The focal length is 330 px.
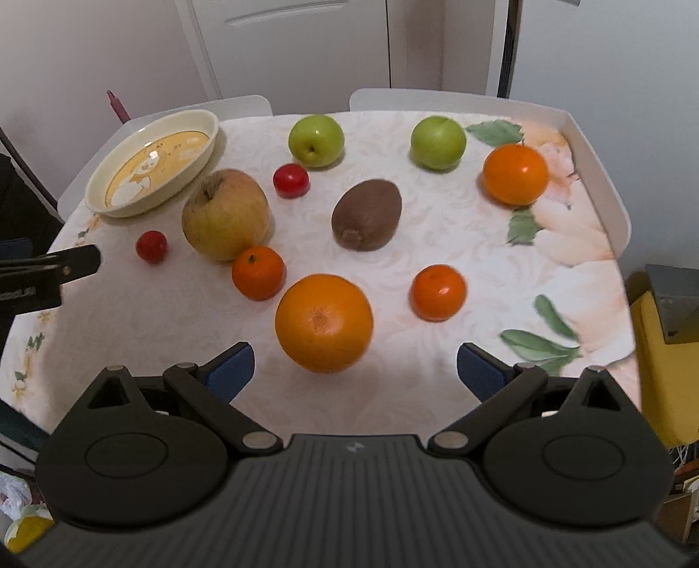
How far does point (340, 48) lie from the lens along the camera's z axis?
101.3 centimetres

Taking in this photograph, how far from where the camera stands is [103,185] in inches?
13.19

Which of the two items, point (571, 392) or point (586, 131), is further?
point (586, 131)

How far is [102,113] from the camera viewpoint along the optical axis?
0.70m

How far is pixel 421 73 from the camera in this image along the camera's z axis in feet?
3.45

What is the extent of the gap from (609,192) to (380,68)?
1.10m

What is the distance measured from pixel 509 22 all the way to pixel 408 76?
89.7 centimetres

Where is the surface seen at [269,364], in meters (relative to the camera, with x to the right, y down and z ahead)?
(-0.056, 0.063, 0.208)

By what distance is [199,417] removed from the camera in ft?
0.21

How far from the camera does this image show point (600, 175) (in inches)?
9.47

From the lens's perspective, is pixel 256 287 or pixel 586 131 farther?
pixel 586 131

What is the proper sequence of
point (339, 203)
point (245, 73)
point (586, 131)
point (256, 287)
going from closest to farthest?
1. point (256, 287)
2. point (339, 203)
3. point (586, 131)
4. point (245, 73)

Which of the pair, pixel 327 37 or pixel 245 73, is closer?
pixel 327 37

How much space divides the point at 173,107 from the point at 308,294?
1277mm

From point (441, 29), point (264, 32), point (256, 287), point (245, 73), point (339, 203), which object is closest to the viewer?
point (256, 287)

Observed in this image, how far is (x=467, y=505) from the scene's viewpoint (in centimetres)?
3.9

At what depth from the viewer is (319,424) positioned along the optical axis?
0.18m

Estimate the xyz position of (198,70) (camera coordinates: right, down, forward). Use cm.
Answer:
(-67.1, -87.0, 109.7)

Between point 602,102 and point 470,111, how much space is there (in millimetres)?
236

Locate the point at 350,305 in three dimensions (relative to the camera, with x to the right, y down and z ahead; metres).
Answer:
(-0.001, 0.019, 0.179)

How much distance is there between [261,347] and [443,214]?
7.12 inches

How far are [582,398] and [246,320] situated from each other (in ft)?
0.70

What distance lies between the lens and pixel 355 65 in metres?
1.07
